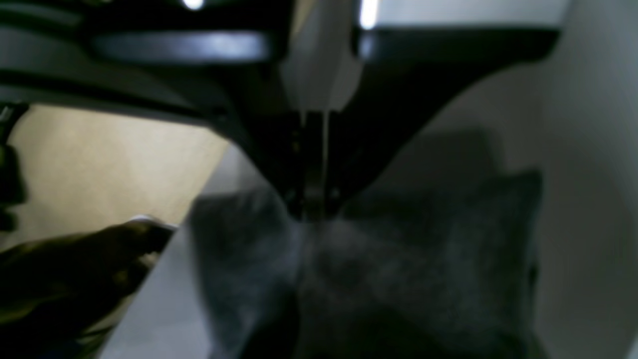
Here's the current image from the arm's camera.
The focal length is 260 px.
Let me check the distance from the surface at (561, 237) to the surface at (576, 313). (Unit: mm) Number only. 40
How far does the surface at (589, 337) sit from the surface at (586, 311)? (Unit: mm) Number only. 15
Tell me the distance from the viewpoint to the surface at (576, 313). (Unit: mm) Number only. 129
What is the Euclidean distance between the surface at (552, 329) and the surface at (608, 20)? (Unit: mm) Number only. 155
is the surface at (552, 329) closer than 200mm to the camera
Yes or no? Yes
